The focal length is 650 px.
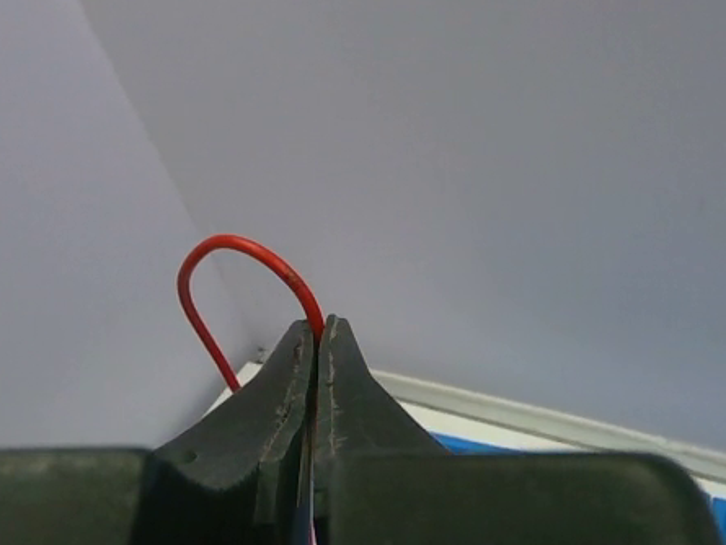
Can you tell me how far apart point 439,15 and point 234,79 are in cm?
27.2

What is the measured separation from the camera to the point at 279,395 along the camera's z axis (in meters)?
0.10

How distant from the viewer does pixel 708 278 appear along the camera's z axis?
59.2 cm

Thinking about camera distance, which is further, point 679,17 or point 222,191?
point 222,191

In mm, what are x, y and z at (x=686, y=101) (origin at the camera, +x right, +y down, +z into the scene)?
(250, -132, 498)

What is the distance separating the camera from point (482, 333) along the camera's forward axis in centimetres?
80.0

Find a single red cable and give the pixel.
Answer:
[283,270]

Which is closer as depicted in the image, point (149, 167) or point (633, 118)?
point (633, 118)

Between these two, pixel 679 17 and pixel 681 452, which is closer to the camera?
pixel 679 17

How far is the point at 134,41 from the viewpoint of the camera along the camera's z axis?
0.75 metres

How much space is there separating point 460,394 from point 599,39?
1.734 ft

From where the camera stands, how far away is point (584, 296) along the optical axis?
0.68 m

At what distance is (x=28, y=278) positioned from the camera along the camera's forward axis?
2.370 feet

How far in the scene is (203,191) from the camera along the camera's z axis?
89.0 cm

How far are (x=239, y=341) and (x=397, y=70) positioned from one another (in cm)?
57.2

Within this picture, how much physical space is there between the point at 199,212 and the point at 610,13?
24.68 inches

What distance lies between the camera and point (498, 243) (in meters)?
0.69

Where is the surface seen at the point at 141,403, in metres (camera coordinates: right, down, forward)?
(-0.306, 0.181, 0.883)
